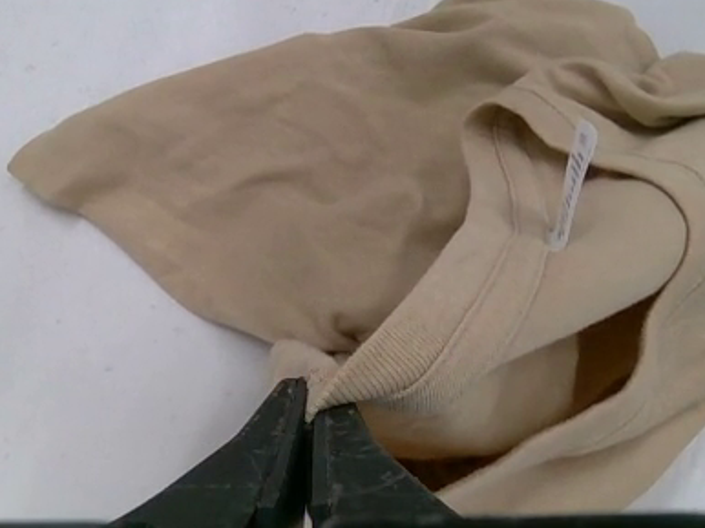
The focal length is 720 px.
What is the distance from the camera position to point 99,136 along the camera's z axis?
0.371 metres

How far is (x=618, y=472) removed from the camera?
259mm

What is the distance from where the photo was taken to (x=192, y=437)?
1.131 feet

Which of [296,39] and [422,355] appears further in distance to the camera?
[296,39]

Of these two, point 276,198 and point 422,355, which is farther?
point 276,198

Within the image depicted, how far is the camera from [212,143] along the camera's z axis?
1.181 ft

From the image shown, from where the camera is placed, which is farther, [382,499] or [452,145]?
[452,145]

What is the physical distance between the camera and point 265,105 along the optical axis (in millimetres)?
355

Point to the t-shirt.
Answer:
(479, 254)

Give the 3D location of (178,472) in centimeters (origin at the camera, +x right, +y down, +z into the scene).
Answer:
(-8.6, 10.2, 34.2)

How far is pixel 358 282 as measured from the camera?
32.1 centimetres

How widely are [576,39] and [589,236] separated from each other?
0.503ft

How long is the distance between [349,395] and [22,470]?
0.293 metres

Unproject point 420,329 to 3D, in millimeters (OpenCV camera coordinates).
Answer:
(14, 13, 145)

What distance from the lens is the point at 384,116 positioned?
34.3 centimetres

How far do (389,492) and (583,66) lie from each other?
0.854 ft

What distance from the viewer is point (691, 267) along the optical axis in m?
0.226

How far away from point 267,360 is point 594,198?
0.170m
